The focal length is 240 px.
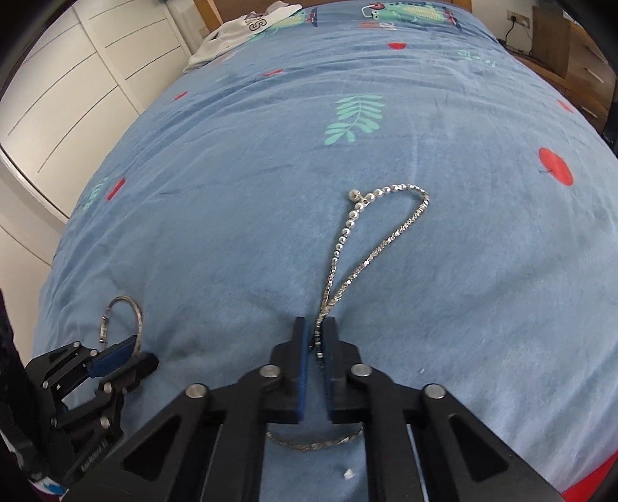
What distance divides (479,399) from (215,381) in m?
0.14

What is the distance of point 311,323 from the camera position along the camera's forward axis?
0.377 ft

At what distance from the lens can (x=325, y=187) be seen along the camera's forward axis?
152 millimetres

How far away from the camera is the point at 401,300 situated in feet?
0.36

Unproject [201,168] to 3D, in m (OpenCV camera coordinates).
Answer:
(-0.110, -0.093, 0.200)

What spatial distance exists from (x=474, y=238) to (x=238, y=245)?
0.468ft

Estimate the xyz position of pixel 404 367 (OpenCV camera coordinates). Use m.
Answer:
(0.040, 0.047, 0.095)

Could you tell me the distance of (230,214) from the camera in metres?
0.16

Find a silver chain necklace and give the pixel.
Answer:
(370,239)

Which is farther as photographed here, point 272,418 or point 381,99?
point 381,99

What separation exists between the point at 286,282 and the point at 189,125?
1.026ft

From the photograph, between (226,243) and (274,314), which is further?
(226,243)

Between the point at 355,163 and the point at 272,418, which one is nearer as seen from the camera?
the point at 272,418

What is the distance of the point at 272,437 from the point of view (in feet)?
0.30

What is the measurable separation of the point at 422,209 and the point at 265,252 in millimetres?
97

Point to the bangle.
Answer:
[133, 304]

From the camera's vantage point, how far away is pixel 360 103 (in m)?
0.20

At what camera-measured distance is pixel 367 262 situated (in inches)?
4.82

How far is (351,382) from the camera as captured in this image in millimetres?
76
